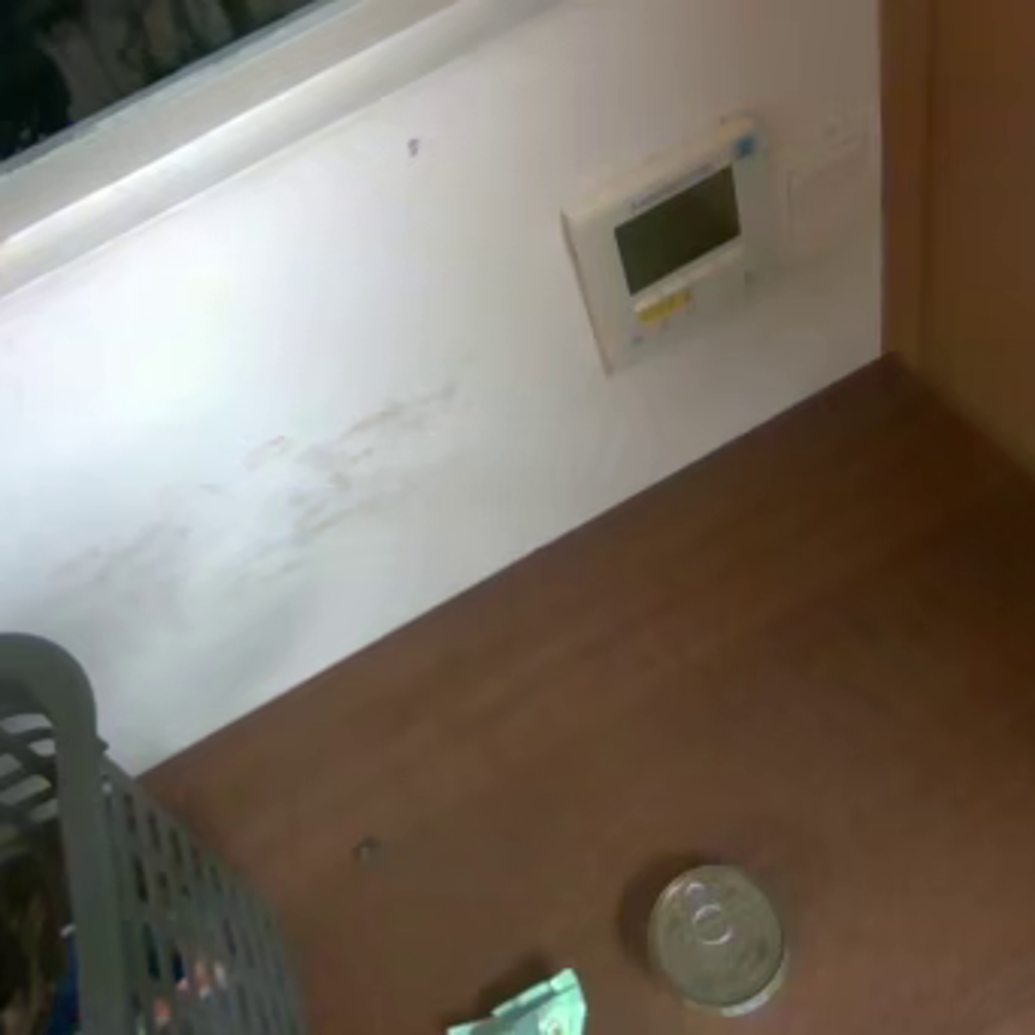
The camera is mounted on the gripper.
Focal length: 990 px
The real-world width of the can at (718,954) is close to 8 cm.
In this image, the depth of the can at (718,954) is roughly 53 cm.
